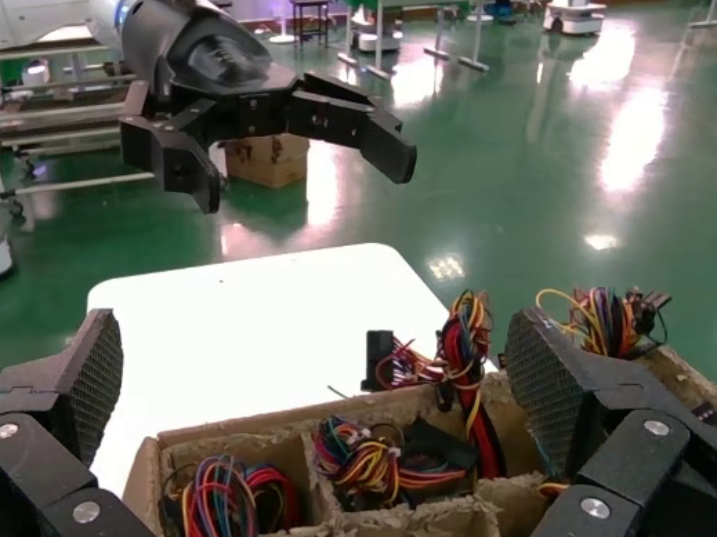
(1) Distance from camera to pixel [165, 294] minus distance to pixel [112, 475]: what is it in cm? Round it.
Solution: 35 centimetres
(2) camera to pixel [702, 24] distance pls
(in cm) Round it.
Solution: 674 centimetres
(3) How far back from the lens is pixel [532, 160] in cm? Round it.
Solution: 356 centimetres
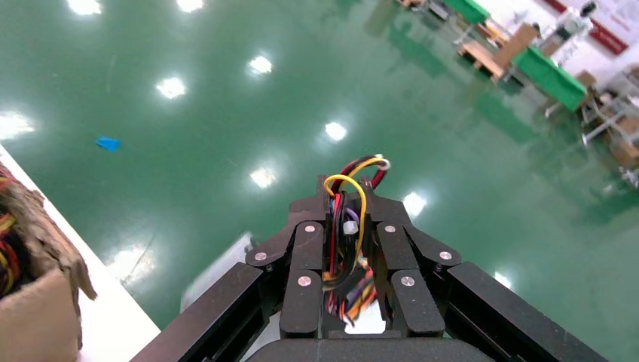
(4) Distance from camera to pixel [153, 109] minus distance to pixel [98, 234]: what is it in cm? Round it.
Solution: 48 centimetres
(5) camera to pixel [166, 316] distance pls
(in cm) Round it.
Solution: 118 centimetres
(6) How far back from the lens is pixel [574, 136] in cm? Round it.
Solution: 572 centimetres
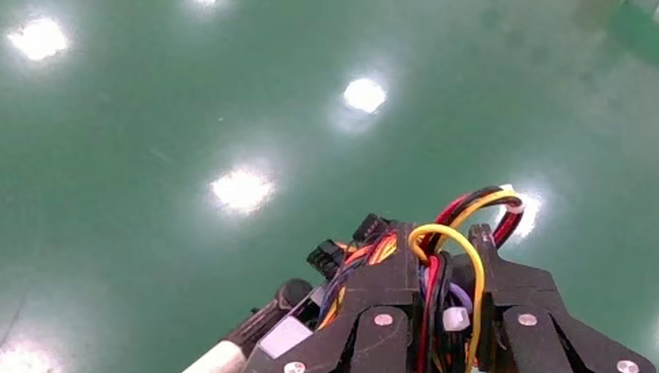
(7) Distance from camera to pixel [315, 49] minus distance to pixel [112, 66]: what is it in cm? Round it.
Solution: 50 centimetres
(8) camera to pixel [384, 149] distance pls
(in cm) Round it.
Solution: 221 centimetres
(9) How far back from the lens is pixel [27, 236] in cm? Round it.
Solution: 147 centimetres
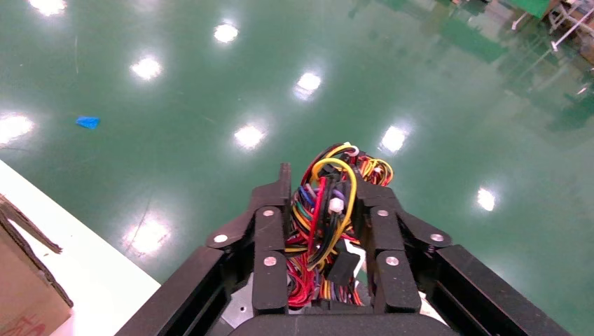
(10) Distance from camera to pixel [478, 162] minus distance to pixel [251, 66]: what is it in cm? Round it.
Solution: 33 centimetres
(11) camera to pixel [5, 229] distance pls
(in cm) Round it.
Solution: 25 centimetres
(12) How far back from the lens is pixel [372, 25] in cm? Round it.
Solution: 321 centimetres
